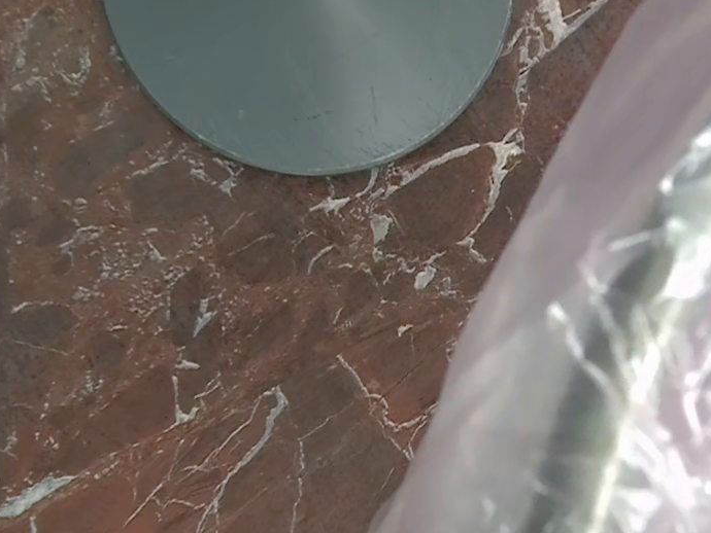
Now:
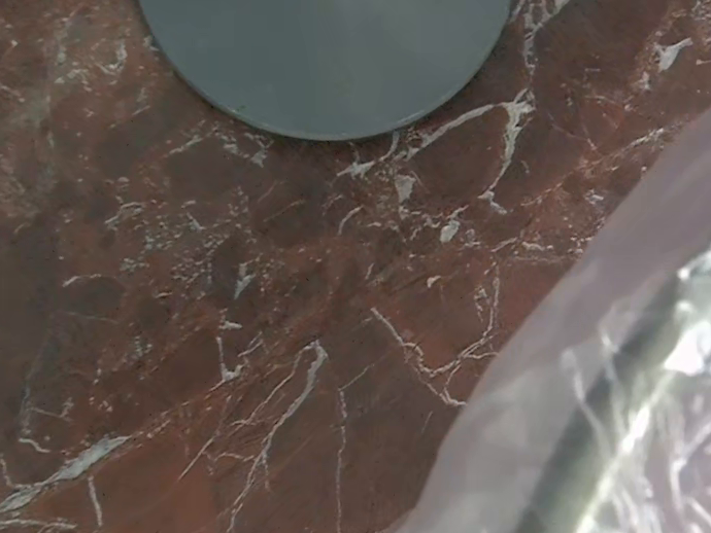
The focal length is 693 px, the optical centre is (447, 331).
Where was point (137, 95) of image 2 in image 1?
[100, 109]
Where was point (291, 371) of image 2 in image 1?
[248, 417]
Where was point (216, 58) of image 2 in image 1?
[186, 76]
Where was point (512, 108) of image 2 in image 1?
[500, 149]
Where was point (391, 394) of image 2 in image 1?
[352, 447]
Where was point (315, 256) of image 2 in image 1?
[281, 296]
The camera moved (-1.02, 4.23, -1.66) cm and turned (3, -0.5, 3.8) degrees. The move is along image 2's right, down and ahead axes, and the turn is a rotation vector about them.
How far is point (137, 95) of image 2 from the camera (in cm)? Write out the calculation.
Match in image 1: (100, 109)
Lens distortion: small, but non-square pixels can throw off triangulation
Depth ≈ 35.2 cm
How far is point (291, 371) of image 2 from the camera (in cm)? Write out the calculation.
Match in image 1: (248, 417)
Lens distortion: small
Without the rotation = (248, 417) rotated by (-3, 0.5, -3.8) degrees = (260, 467)
Parallax in y = 467 - 371 = 96 px
Pixels from centre = 467 - 331 = 136 px
Depth = (focal length × move down - pixels from centre × move ahead) / parallax = (693 × 4.23 - 136 × (-1.66)) / 96 = (2931.39 - (-225.76)) / 96 = 3157.15 / 96 = 32.9 cm
